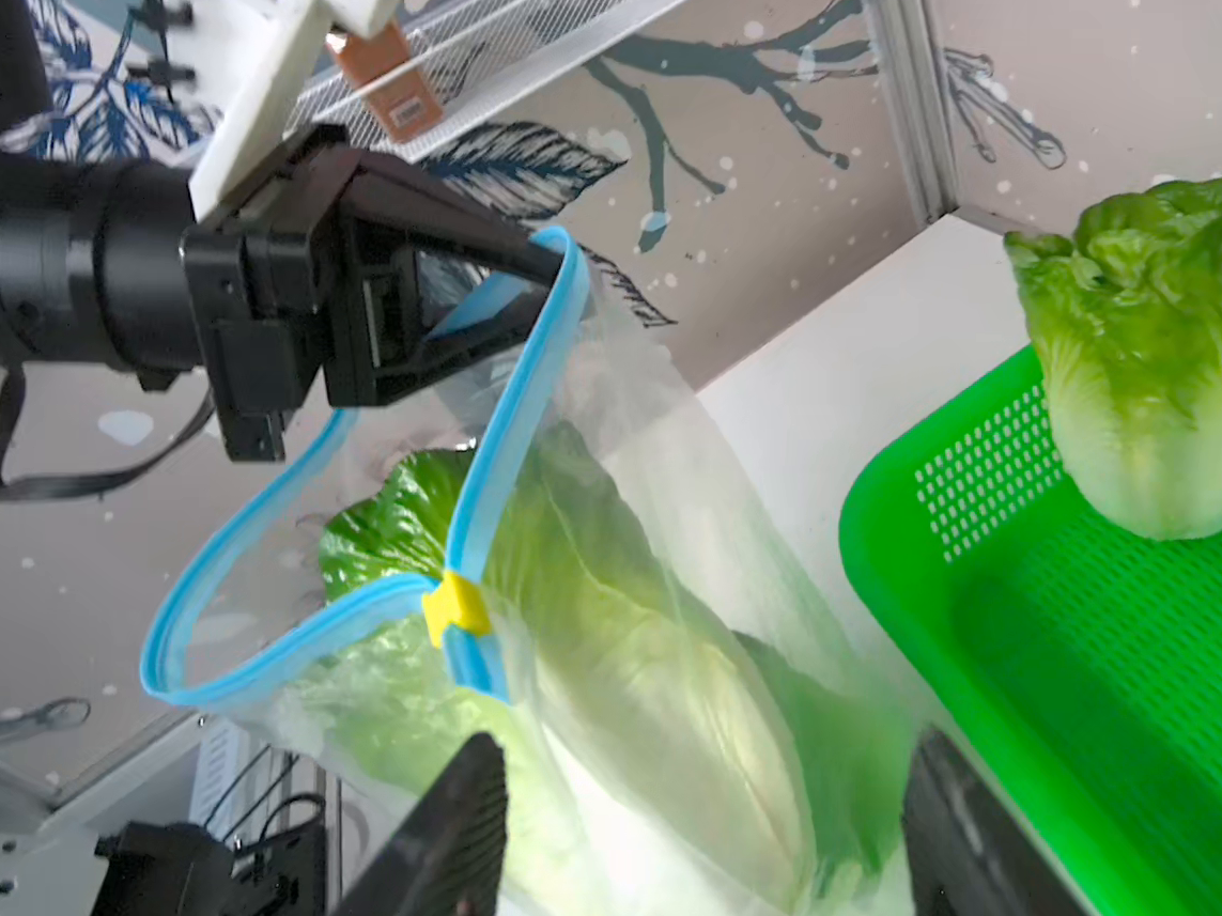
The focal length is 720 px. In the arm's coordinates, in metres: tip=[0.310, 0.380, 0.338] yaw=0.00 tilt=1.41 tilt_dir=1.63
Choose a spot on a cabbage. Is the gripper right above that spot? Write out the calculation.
Cabbage: pixel (1169, 301)
Where the gripper would land: below the image
Offset right in the image ~ 0.177 m
Offset up in the image ~ 0.243 m
Image right, in the arm's axes = (cos(yaw), sin(yaw)) = (cos(0.00), sin(0.00)) = (1.000, 0.000)
Image up, in the arm's axes = (-sin(yaw), cos(yaw)) = (0.000, 1.000)
Move = offset right * image right + offset up * image up = 0.177 * (1.000, 0.000) + 0.243 * (0.000, 1.000) = (0.177, 0.243) m
Target = tip + move = (0.310, 0.380) + (0.177, 0.243) = (0.487, 0.623) m
Length of the move = sqrt(0.177**2 + 0.243**2) = 0.301 m
Lined up (within 0.02 m)? 0.301 >= 0.02, so no
